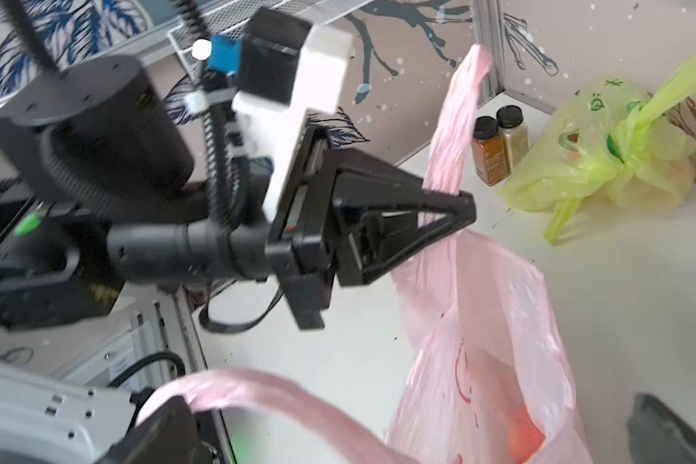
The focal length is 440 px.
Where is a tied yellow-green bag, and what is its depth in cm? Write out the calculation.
Location: (610, 144)
Endpoints: (607, 78), (666, 203)
Size in the image = √((666 - 607)² + (203 - 78)²) = 138 px
Real size ≈ 16.1 cm
Distance from the camera = focal length × real size / size in the image = 440 × 16.1 / 138 = 51.3 cm
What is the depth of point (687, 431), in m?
0.077
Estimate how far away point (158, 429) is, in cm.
8.5
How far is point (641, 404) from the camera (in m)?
0.090
